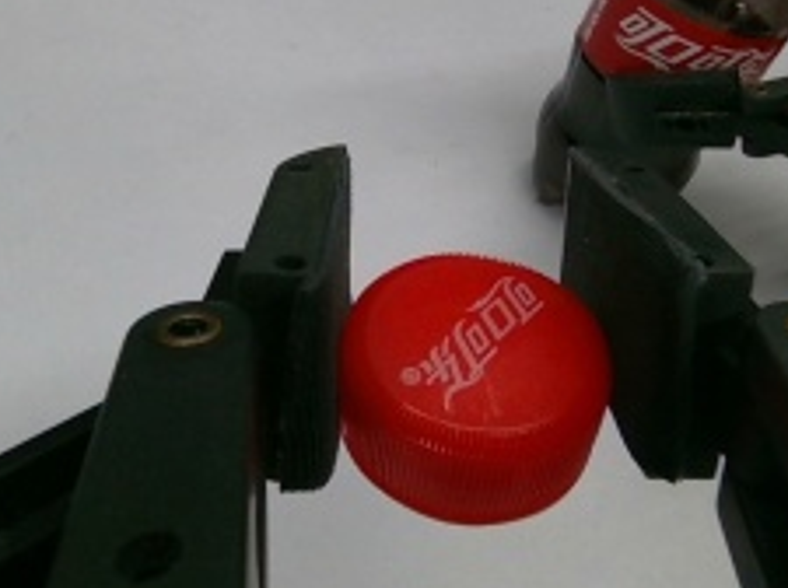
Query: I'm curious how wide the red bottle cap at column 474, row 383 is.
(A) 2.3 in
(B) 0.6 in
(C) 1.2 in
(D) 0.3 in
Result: C
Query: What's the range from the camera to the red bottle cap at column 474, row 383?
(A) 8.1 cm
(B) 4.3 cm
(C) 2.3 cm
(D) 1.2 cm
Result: A
